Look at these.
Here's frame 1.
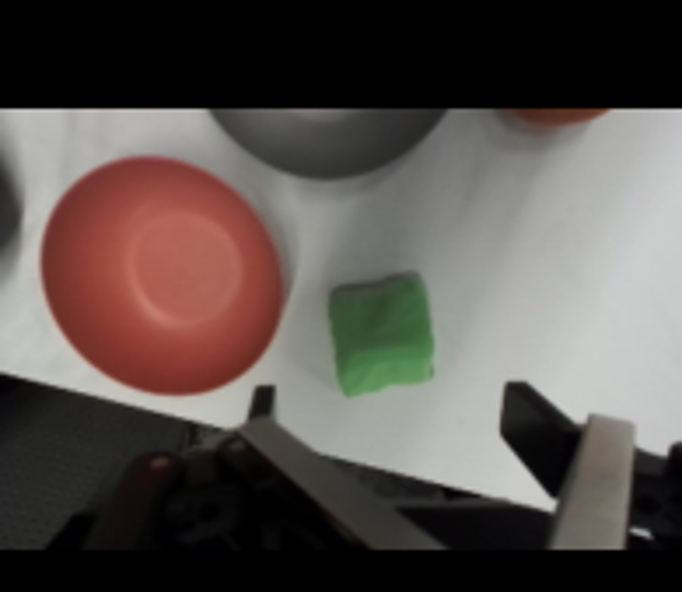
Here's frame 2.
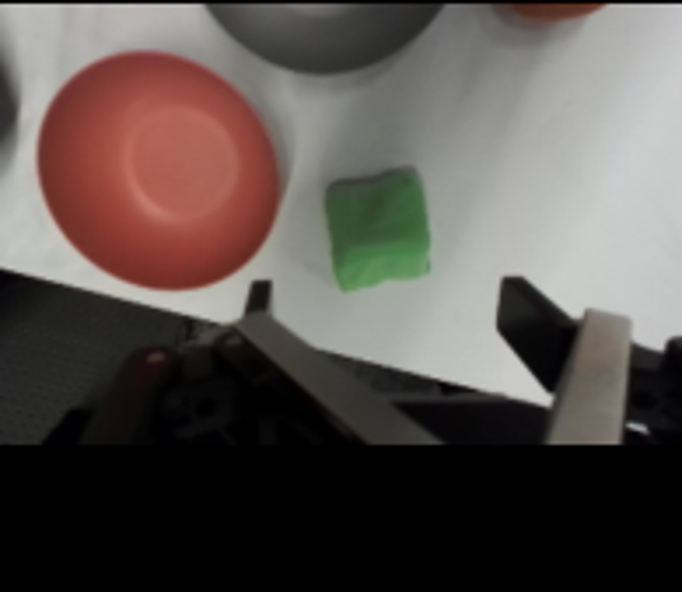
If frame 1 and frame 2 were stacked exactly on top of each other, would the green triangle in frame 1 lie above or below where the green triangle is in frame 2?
below
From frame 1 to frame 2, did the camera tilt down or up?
down
